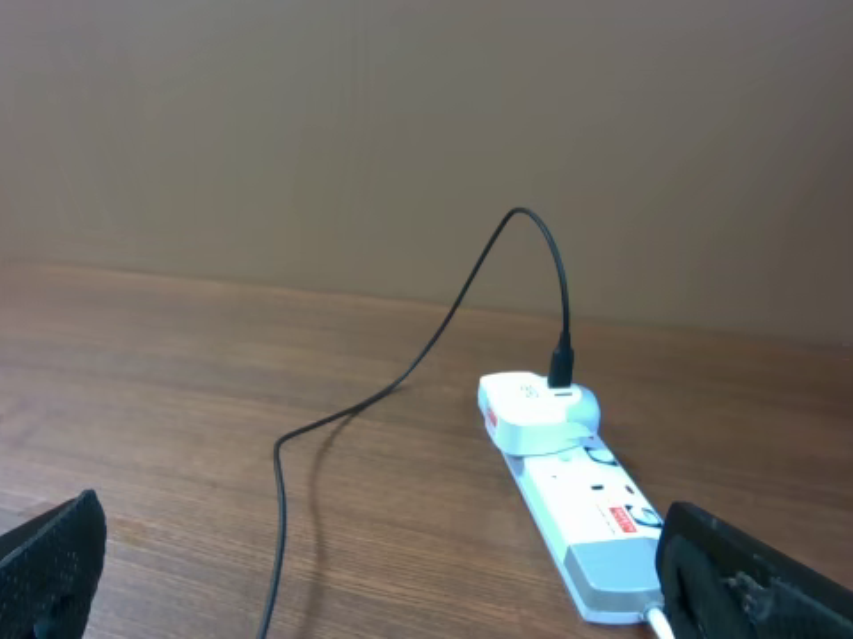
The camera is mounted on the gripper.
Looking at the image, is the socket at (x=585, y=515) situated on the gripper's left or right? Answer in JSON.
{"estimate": "right"}

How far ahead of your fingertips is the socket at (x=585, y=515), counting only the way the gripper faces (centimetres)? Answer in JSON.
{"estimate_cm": 17.4}

